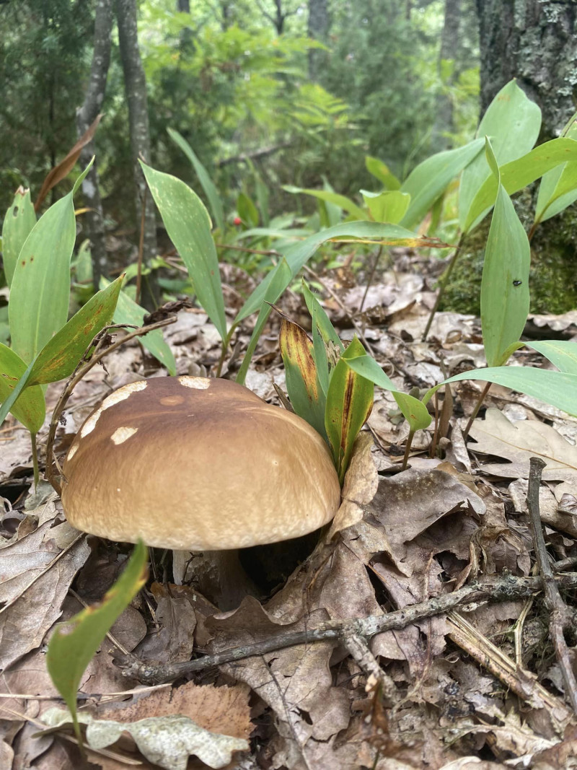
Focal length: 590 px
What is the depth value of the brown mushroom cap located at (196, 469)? 23.5 cm
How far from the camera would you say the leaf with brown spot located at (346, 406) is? 28.1 cm
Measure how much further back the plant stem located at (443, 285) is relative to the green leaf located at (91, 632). 27.1 cm
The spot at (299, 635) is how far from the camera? 25.0 cm
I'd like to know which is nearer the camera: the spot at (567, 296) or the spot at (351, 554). the spot at (351, 554)
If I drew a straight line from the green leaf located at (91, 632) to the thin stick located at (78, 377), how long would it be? 12.5 cm
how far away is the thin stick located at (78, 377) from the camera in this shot 26.6 cm
